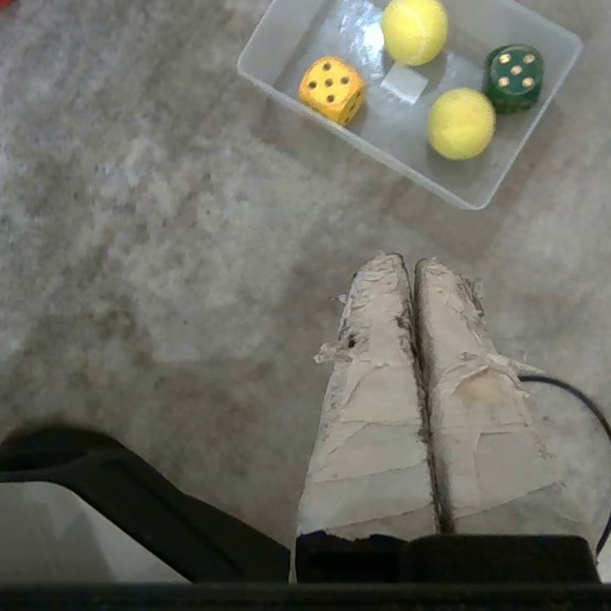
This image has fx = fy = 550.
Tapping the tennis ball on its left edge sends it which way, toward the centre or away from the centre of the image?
Away from the centre

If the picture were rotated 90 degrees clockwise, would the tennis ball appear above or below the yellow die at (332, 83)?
Below

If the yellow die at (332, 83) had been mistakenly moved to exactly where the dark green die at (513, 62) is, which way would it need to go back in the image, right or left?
Left

